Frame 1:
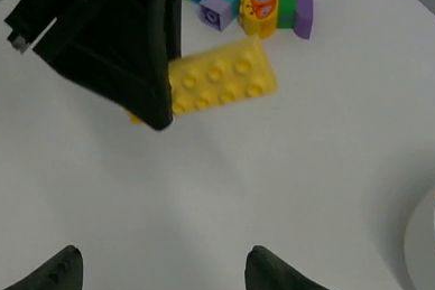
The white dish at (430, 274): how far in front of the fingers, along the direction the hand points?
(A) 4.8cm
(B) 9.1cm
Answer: (B)
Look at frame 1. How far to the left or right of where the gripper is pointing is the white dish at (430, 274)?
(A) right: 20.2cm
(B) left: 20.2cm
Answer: (A)
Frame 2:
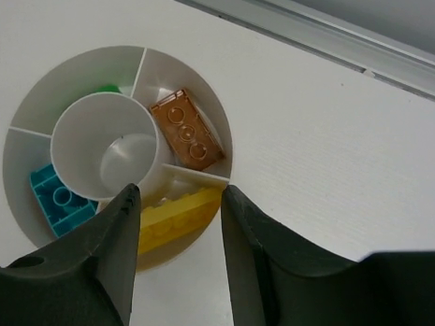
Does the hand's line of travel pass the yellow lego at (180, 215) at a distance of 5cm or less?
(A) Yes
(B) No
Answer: (B)
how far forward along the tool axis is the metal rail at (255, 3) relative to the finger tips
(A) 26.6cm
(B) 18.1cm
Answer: (A)
